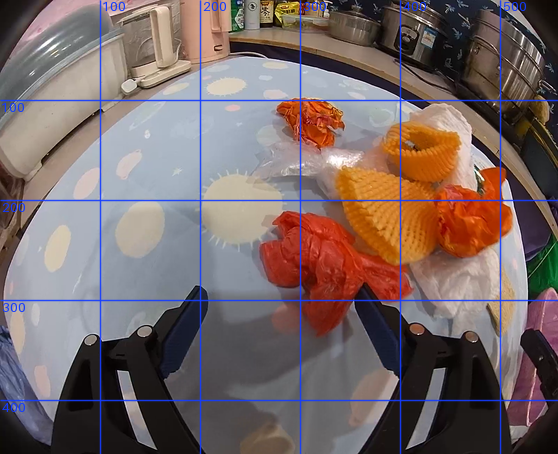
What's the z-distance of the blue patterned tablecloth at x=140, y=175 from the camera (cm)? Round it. about 17 centimetres
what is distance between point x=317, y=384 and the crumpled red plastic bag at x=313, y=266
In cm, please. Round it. about 8 centimetres
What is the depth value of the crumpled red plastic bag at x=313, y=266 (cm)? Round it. about 11 centimetres
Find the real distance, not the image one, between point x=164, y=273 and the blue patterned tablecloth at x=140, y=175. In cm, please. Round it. about 11 centimetres
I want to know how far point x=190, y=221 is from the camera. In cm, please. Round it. about 15 centimetres
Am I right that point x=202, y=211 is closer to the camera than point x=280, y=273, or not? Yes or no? no
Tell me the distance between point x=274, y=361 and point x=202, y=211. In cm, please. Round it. about 12 centimetres
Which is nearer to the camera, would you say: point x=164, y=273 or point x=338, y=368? point x=338, y=368
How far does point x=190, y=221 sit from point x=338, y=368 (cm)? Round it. about 15 centimetres
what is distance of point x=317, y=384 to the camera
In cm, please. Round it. about 10 centimetres
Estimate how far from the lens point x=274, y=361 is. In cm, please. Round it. about 11 centimetres
